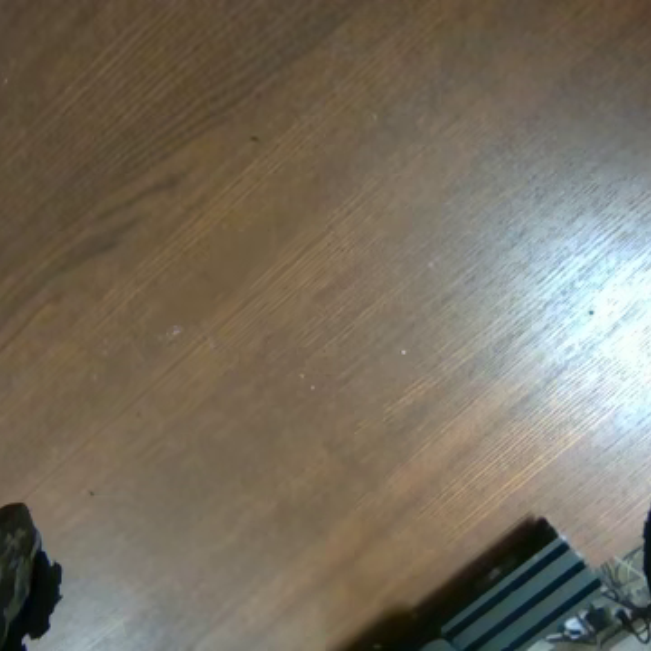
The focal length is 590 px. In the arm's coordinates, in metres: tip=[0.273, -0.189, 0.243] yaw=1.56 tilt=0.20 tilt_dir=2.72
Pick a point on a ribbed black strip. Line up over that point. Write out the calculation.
Ribbed black strip: at (548, 559)
Where the gripper would land: (287, 277)
Gap right in the image ≈ 0.173 m
Gap up in the image ≈ -0.191 m
Image right, in the arm's axes = (cos(yaw), sin(yaw)) = (cos(1.56), sin(1.56)) = (0.011, 1.000)
Image up, in the arm's axes = (-sin(yaw), cos(yaw)) = (-1.000, 0.011)
Move = gap right · image right + gap up · image up = 0.173 · (0.011, 1.000) + (-0.191) · (-1.000, 0.011) = (0.193, 0.171) m
Goal = tip + move = (0.273, -0.189) + (0.193, 0.171) = (0.466, -0.018) m
Distance to move = √(0.193² + 0.171²) = 0.258 m
Lined up before the move (within 0.02 m)? 0.258 ≥ 0.02, so no
